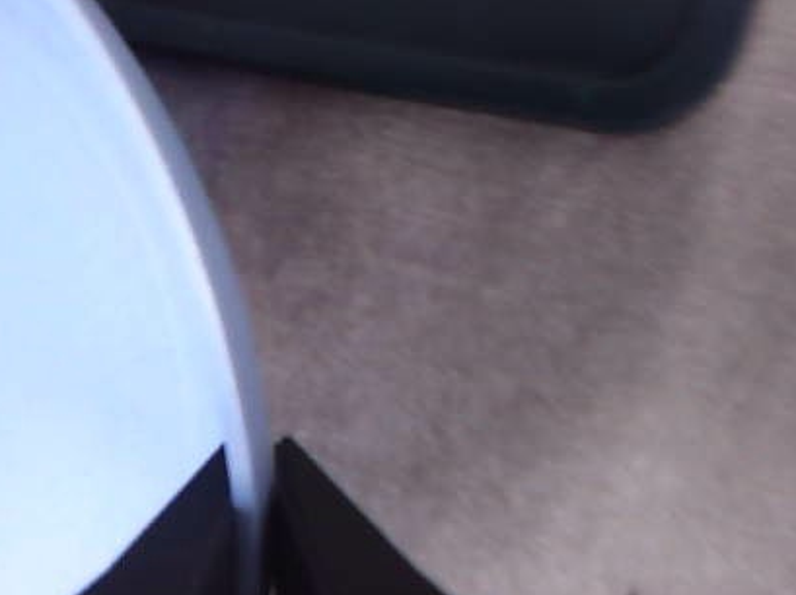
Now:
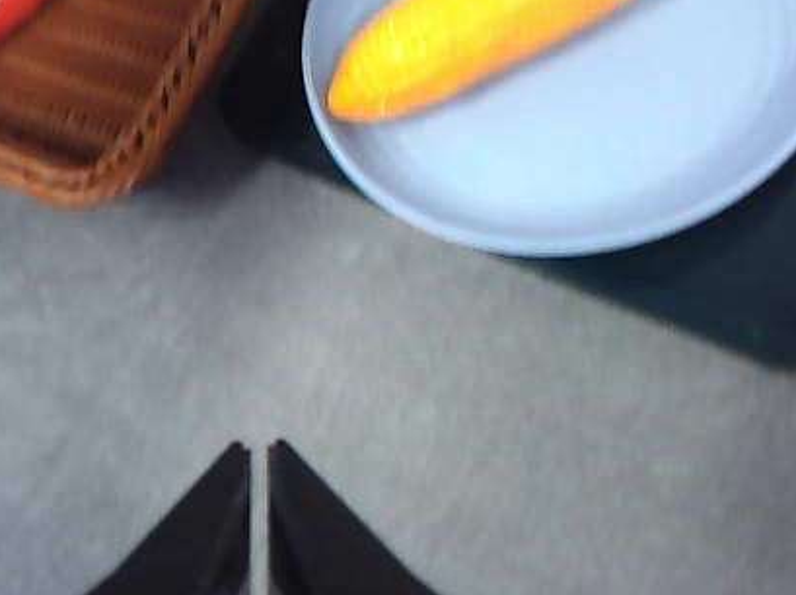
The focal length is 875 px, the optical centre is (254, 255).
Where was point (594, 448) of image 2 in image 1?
[413, 289]
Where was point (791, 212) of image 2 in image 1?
out of view
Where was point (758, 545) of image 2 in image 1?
[623, 367]
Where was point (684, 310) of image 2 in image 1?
[491, 84]
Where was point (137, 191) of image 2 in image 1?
out of view
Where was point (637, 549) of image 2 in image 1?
[479, 403]
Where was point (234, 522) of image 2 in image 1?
on the gripper
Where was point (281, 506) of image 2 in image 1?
on the gripper
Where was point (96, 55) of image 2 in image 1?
out of view
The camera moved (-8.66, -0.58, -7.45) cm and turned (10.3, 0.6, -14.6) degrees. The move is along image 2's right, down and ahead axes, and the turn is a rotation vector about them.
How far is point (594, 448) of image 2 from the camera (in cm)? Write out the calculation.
Same point in image 1: (413, 289)
Lens distortion: small
Corrected for the turn = (413, 289) rotated by (-10.3, -0.6, 14.6) degrees = (374, 487)
Parallax in x = 374 − 594 = -220 px
Pixels from centre = 374 − 254 = 120 px
Depth = (focal length × move right − pixels from centre × move ahead) ÷ parallax = (875 × (-8.66) − 120 × (-7.45)) ÷ (-220) = (-7577.5 − (-894)) ÷ (-220) = -6683.5 ÷ (-220) = 30.4 cm
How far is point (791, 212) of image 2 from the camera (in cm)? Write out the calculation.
Same point in image 1: out of view, so can't triangulate
Depth ≈ 31.2 cm
